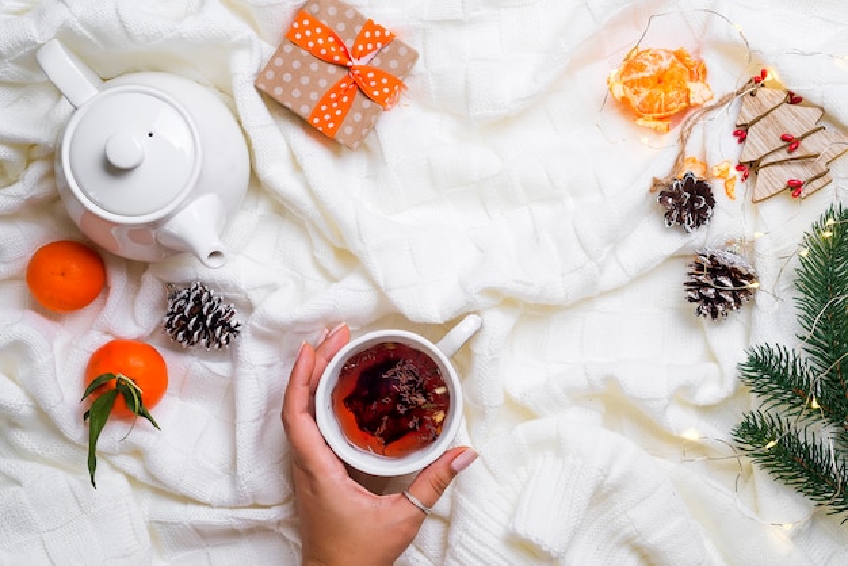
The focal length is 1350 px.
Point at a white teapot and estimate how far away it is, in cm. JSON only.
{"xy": [146, 161], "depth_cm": 82.6}
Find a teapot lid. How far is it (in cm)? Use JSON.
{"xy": [132, 152], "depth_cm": 81.2}
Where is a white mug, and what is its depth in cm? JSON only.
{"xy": [446, 374], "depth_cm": 87.0}
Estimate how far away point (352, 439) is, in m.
0.886
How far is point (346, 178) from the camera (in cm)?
92.4
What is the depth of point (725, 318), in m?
0.916
